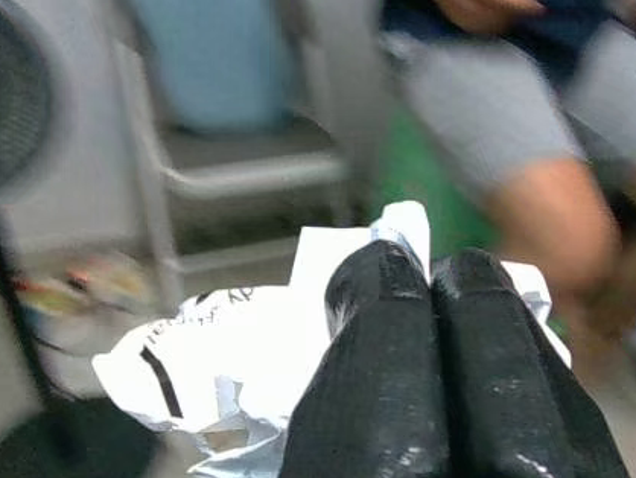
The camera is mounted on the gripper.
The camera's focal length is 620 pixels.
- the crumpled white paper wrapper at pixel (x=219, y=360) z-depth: 5in
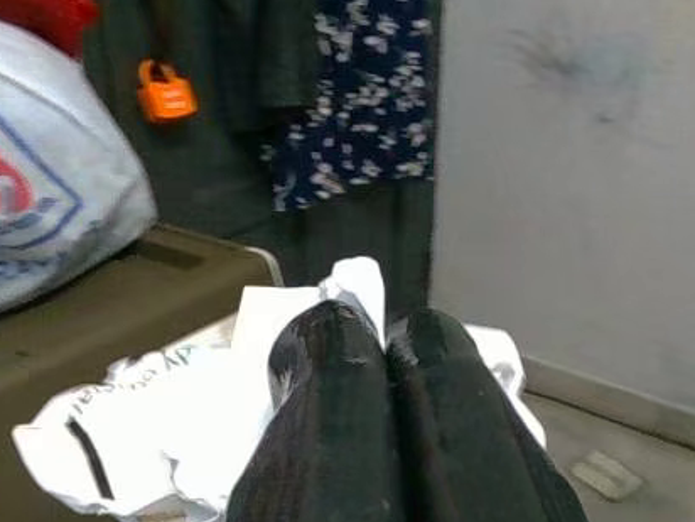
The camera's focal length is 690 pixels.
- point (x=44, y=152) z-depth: 18in
